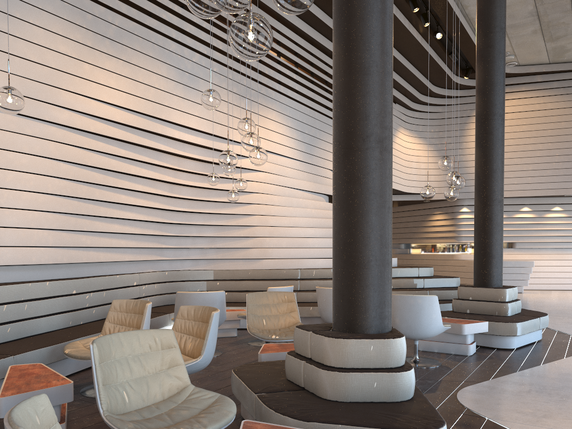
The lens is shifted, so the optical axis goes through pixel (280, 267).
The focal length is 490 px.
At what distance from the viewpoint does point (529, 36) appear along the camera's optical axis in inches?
447

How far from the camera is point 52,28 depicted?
195 inches

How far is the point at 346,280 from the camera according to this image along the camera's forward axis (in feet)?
9.88

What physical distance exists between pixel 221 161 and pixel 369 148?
1.66 m

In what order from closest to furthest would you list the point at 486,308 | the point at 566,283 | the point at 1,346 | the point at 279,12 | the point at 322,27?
the point at 1,346, the point at 486,308, the point at 279,12, the point at 322,27, the point at 566,283

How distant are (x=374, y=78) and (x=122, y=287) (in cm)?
467

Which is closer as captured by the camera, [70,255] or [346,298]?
[346,298]

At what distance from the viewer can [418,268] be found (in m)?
8.76

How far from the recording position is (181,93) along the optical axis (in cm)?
649

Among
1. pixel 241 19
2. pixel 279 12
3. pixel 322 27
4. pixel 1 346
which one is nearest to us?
pixel 241 19

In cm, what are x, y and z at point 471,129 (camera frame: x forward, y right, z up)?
(1410, 546, 395)

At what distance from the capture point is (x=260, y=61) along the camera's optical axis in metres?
8.12

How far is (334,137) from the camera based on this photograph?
3.08 m

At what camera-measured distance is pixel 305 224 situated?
8690 millimetres

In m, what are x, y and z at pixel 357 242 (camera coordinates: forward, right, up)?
(2.97, 0.47, 0.15)

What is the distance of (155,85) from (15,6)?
176cm

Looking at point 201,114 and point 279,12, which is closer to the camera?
point 201,114

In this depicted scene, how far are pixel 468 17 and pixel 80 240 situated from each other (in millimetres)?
9371

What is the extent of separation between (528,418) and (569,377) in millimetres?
1476

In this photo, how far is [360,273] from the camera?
2.97 metres

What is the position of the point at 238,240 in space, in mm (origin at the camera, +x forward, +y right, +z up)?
(8021, -685, 445)

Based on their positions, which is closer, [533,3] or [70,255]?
[70,255]

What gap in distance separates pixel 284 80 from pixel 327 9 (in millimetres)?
1648
